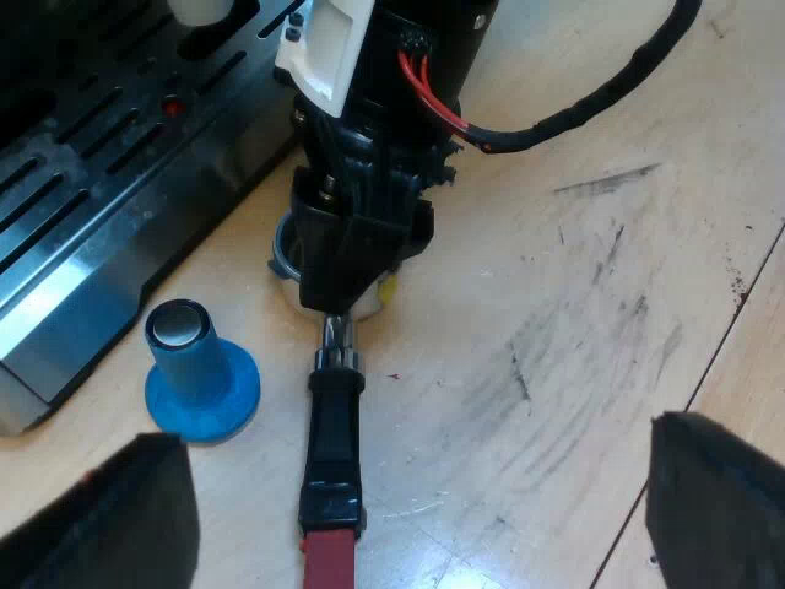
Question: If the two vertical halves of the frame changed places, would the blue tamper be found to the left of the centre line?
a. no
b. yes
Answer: a

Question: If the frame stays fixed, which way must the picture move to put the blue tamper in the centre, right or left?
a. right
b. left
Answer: a

